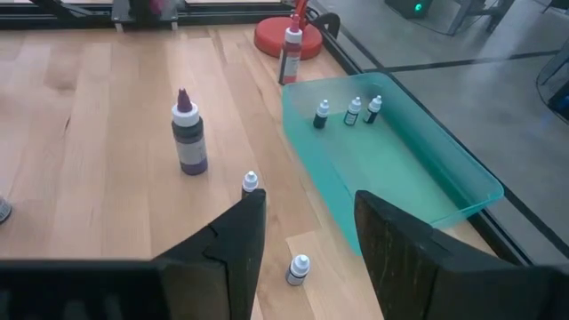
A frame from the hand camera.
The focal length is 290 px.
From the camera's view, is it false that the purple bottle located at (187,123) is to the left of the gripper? no
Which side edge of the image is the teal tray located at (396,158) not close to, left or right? left
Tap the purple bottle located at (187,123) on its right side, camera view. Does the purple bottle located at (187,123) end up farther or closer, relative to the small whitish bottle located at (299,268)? farther
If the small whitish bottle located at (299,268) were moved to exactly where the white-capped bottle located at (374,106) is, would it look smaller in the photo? yes
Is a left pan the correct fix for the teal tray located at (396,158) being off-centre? no
